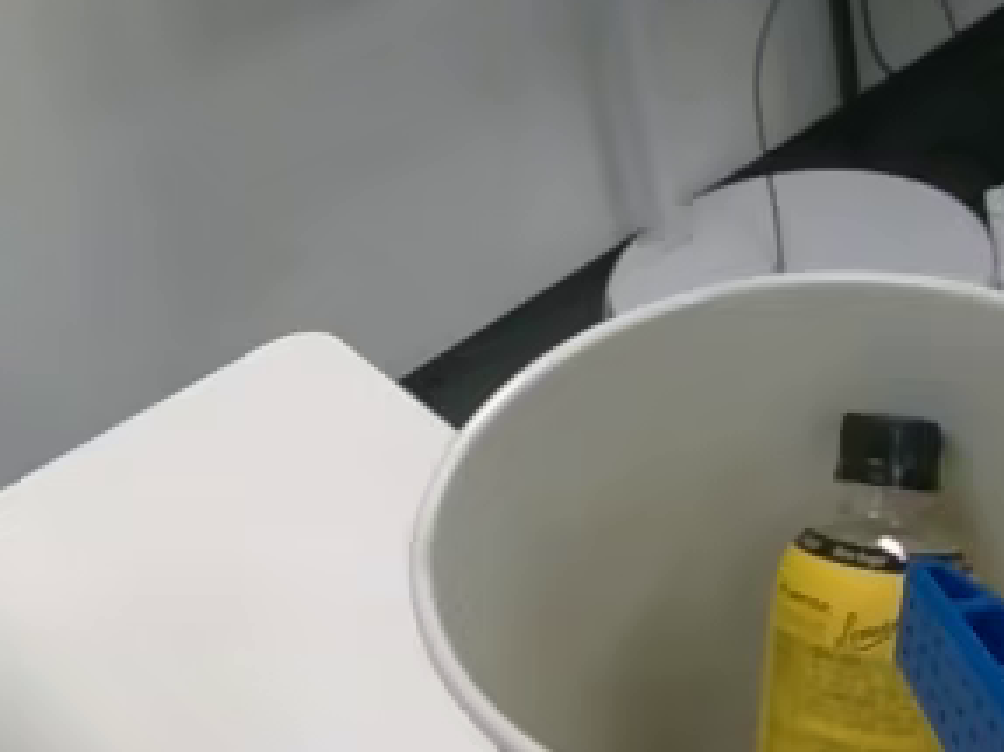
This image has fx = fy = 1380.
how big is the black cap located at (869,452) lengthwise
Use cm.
2.9 centimetres
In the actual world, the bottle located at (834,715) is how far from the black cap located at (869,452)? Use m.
0.079 metres
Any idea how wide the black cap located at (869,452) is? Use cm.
2.0 centimetres
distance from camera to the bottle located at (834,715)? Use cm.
40.7 centimetres
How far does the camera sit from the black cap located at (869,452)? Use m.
0.424 metres
